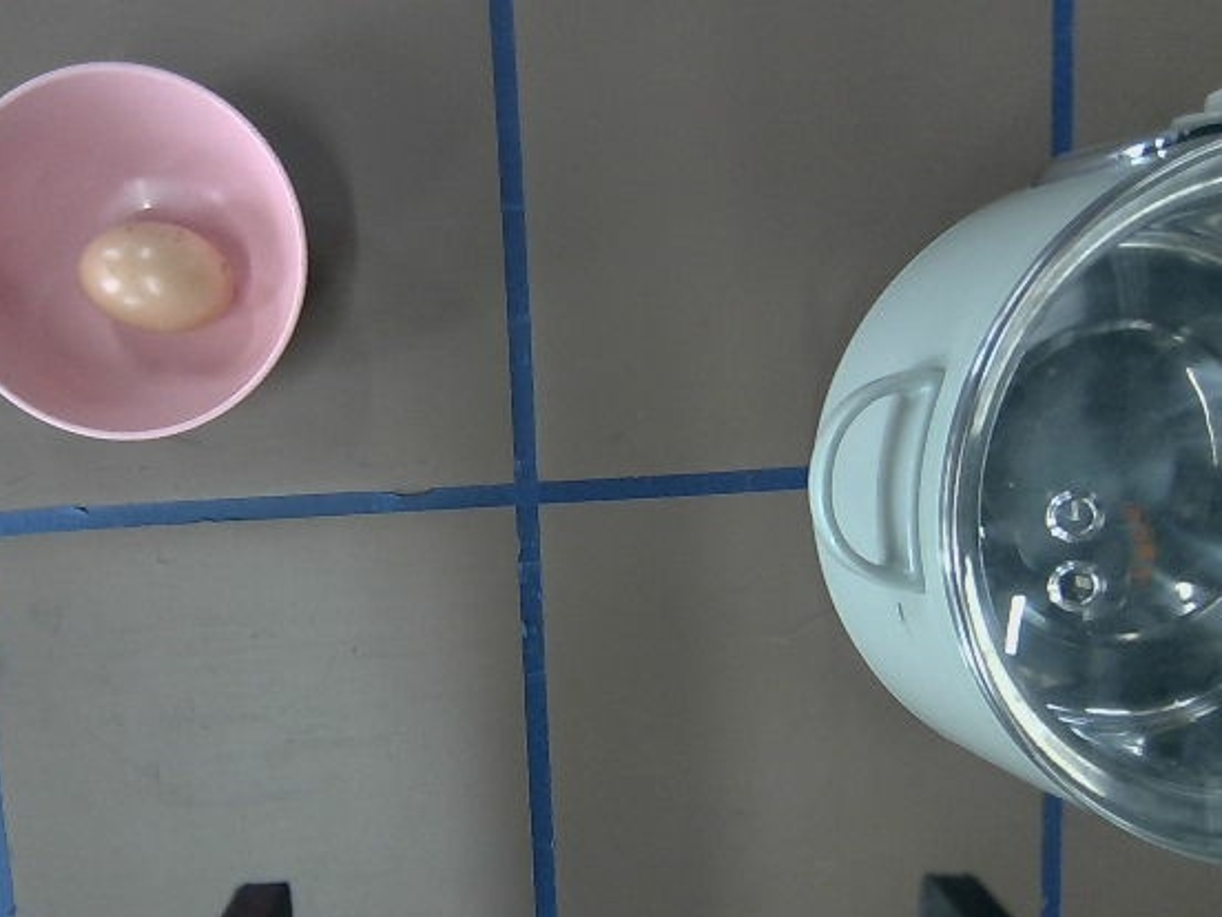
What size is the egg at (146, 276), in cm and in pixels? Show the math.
Real size ≈ 5.8 cm
Edges: (78, 276), (231, 276)
Apparent size = 231 - 78 = 153 px
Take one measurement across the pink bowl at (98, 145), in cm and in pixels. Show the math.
Real size ≈ 13.3 cm
Edges: (118, 63), (118, 437)
Apparent size = 437 - 63 = 374 px
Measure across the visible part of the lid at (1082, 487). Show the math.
Real size ≈ 18.6 cm
Edges: (1082, 218), (1082, 800)
Apparent size = 800 - 218 = 582 px
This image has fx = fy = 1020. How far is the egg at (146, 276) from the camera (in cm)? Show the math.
Distance from the camera = focal length * real size / apparent size = 1020 * 5.8 / 153 = 38.7 cm
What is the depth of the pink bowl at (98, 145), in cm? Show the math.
Distance from the camera = focal length * real size / apparent size = 1020 * 13.3 / 374 = 36.3 cm
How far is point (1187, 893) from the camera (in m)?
0.488
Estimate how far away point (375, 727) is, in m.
0.452
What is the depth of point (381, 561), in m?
0.444
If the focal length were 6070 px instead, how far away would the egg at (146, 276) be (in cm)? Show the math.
Distance from the camera = focal length * real size / apparent size = 6070 * 5.8 / 153 = 230.1 cm
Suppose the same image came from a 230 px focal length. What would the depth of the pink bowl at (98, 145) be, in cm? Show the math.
Distance from the camera = focal length * real size / apparent size = 230 * 13.3 / 374 = 8.2 cm
